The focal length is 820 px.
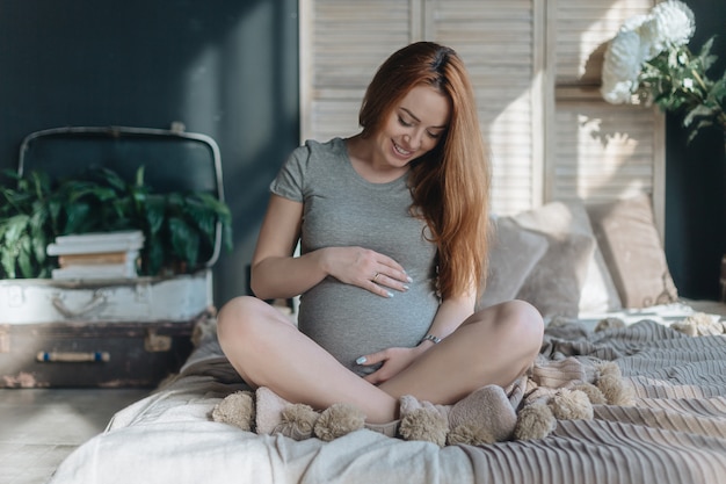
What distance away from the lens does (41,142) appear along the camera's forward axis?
148 inches

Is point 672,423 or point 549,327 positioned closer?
point 672,423

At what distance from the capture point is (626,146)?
373 cm

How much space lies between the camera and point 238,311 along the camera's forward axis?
1.67 m

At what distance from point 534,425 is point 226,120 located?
2578 millimetres

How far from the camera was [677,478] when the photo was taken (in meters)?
1.42

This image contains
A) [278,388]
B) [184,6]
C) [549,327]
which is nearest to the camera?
[278,388]

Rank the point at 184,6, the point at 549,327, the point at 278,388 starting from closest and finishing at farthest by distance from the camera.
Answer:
the point at 278,388
the point at 549,327
the point at 184,6

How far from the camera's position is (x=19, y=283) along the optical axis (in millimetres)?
3238

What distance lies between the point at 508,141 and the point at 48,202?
2008 millimetres

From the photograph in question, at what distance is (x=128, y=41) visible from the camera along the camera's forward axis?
3.75 m

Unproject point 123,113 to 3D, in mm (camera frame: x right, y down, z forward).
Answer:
(-1100, -591, 3777)

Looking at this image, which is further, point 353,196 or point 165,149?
point 165,149

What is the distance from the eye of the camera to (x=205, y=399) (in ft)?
6.15

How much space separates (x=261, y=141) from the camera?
380cm

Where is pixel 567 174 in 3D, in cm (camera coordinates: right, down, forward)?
(93, -31, 375)

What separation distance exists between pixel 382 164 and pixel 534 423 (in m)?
0.75

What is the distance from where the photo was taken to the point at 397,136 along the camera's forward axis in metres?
1.87

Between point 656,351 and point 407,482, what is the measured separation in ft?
3.73

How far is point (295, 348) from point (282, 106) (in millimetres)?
2297

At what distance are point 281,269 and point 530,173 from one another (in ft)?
6.97

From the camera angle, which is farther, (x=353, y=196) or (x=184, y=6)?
(x=184, y=6)

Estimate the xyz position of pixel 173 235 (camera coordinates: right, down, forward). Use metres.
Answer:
(-0.77, -0.03, 3.33)
